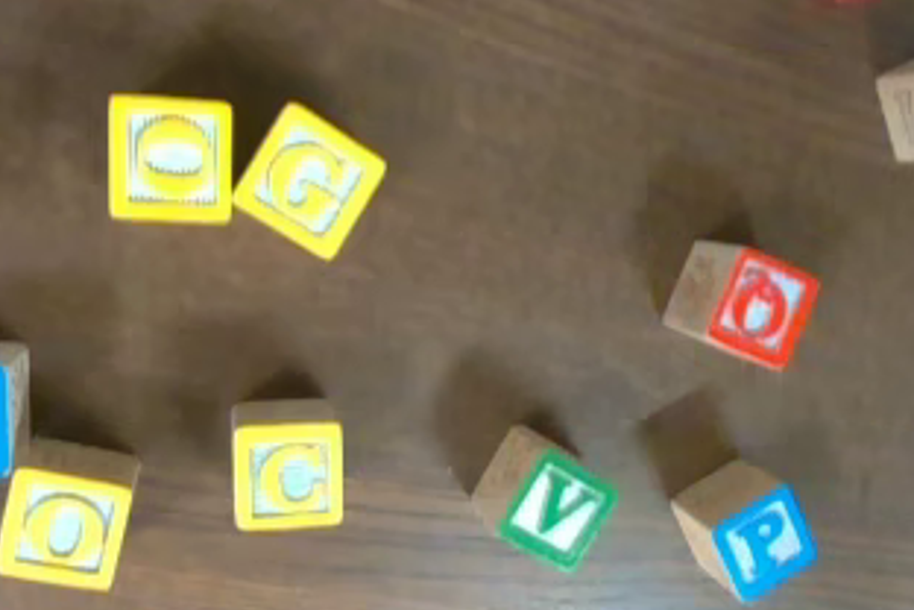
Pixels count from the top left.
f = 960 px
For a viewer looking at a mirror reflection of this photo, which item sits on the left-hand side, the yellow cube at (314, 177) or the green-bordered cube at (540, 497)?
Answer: the green-bordered cube
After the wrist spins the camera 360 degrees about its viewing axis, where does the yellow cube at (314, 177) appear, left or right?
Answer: left
